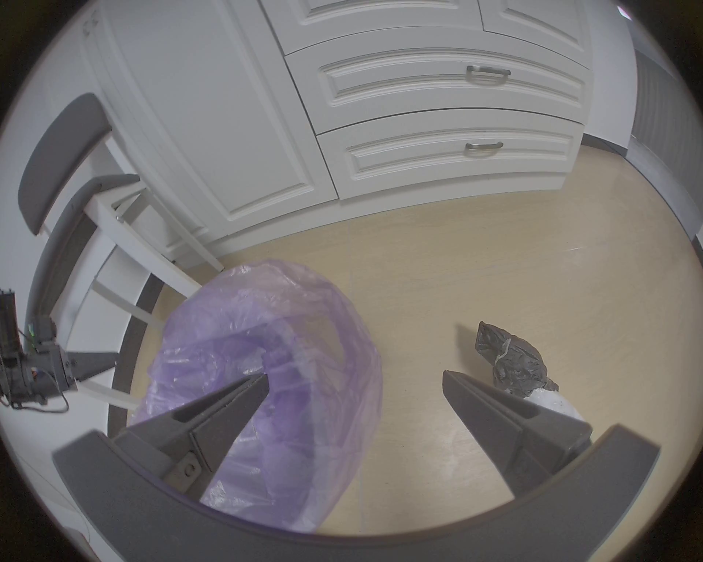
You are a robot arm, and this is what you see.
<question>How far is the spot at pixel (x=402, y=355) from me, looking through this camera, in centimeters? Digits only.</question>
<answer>33</answer>
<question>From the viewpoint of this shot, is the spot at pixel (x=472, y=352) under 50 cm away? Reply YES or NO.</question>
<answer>YES</answer>
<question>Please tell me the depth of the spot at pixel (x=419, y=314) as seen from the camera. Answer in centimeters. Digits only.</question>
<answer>36</answer>
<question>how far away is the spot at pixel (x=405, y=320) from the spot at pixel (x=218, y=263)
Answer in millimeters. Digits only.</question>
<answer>651</answer>
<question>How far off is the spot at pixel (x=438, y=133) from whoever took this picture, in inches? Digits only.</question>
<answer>13</answer>
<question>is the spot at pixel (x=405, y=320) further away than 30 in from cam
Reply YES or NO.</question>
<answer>NO</answer>
